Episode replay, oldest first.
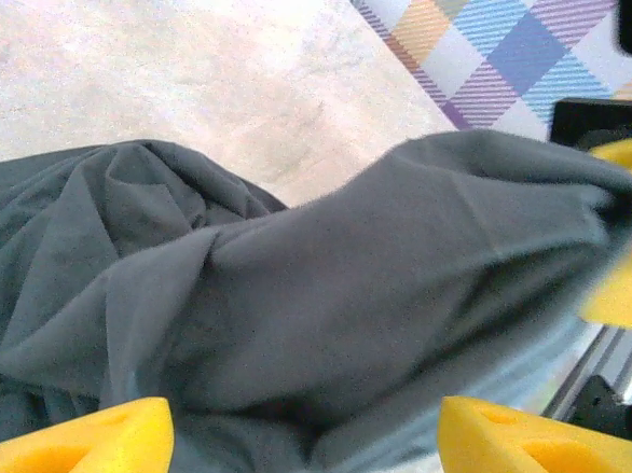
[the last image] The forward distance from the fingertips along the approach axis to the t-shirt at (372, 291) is 4.4 cm.
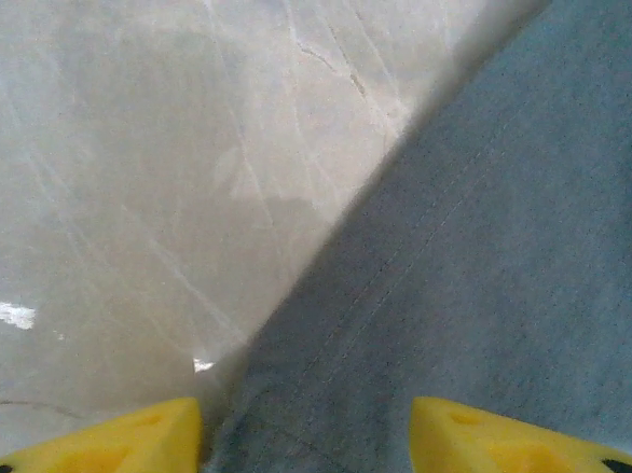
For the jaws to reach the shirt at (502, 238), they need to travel 4.9 cm right, 3.1 cm up and 2.8 cm forward.
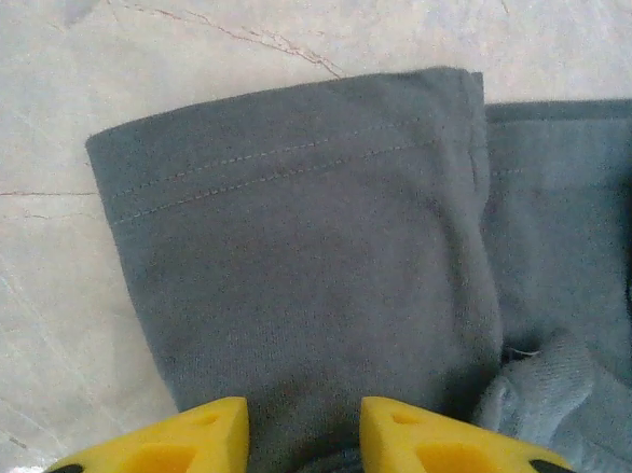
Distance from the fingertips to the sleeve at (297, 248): 4.0 cm.
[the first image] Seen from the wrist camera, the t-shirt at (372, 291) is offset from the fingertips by 2.1 cm right.
